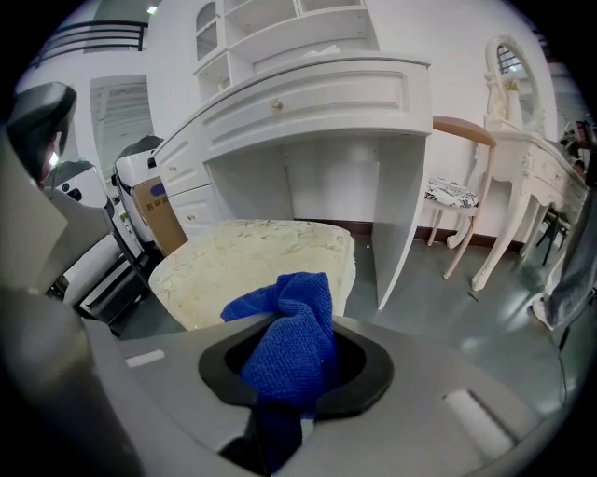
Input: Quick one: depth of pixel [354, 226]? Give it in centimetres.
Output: ~95.6 centimetres
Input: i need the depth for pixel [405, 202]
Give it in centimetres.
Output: ~33.3 centimetres
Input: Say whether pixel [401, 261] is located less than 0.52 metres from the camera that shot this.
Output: yes
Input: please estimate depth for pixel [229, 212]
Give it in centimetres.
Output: ~51.0 centimetres
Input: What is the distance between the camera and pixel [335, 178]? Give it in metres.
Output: ~0.828 metres
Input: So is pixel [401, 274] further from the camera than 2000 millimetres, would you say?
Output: no
